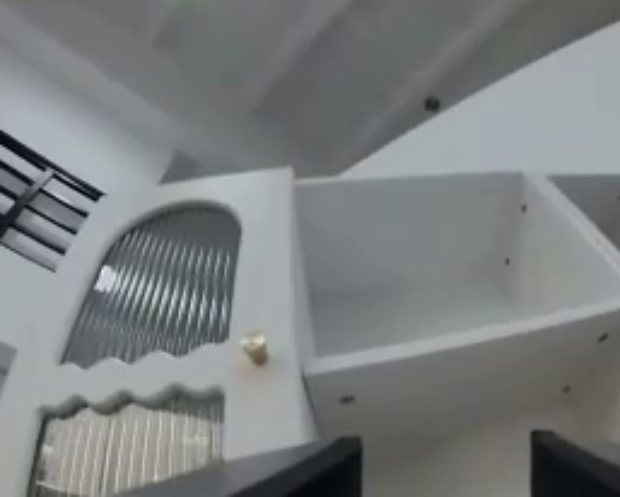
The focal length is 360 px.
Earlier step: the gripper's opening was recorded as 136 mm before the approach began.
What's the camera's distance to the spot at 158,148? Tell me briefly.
I'd estimate 3.55 m.

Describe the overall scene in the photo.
The view looks up at a white cabinet with an empty open compartment and a door fitted with ribbed glass panels and a small gold knob. A pale ceiling is above, and black bars are visible at the left. Two dark gripper fingers reach in from the bottom edge.

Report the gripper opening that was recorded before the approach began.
The recorded gripper opening was 136 mm.

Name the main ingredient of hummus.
Chickpeas

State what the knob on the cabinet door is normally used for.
It is used to pull the cabinet door open or push it closed.

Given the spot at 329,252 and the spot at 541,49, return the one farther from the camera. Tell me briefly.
I think the spot at 541,49.

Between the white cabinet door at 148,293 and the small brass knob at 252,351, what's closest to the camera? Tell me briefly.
The nearer one is the small brass knob.

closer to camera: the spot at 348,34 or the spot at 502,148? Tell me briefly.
It's the spot at 502,148.

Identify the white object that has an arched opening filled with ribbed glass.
It is a cabinet door.

